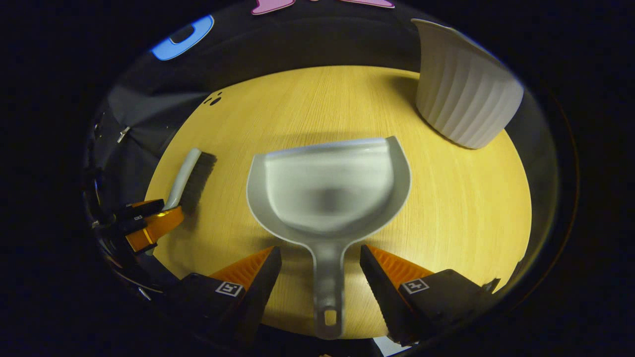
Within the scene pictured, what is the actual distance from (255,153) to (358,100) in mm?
220

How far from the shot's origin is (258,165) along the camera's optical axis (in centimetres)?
19.5

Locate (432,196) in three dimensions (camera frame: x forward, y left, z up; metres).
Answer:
(0.163, -0.144, -0.020)

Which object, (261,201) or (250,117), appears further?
(250,117)

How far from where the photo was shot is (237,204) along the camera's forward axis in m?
0.21

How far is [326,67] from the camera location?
0.36m

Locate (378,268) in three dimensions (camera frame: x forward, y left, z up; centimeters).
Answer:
(9.4, -4.4, -7.1)

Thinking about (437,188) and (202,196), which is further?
(202,196)

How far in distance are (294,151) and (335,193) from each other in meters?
0.08

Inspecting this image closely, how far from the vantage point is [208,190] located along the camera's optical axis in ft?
0.76

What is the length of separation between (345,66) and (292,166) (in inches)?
16.09

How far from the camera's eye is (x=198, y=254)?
0.18 meters

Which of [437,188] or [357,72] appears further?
[357,72]

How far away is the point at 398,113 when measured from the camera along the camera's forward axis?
23.1cm

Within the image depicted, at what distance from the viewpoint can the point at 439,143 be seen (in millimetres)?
192

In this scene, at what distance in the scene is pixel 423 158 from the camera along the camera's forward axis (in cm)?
18.7

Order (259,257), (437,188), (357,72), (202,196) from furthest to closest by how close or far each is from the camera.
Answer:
(357,72)
(202,196)
(437,188)
(259,257)

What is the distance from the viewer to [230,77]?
0.40 m

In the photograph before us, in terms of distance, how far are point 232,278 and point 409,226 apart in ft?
0.59

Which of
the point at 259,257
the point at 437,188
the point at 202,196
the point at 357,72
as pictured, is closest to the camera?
the point at 259,257

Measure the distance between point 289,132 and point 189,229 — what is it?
0.27m

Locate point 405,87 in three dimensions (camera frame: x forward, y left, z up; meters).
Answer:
(0.267, -0.205, 0.255)

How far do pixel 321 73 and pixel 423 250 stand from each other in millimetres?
486
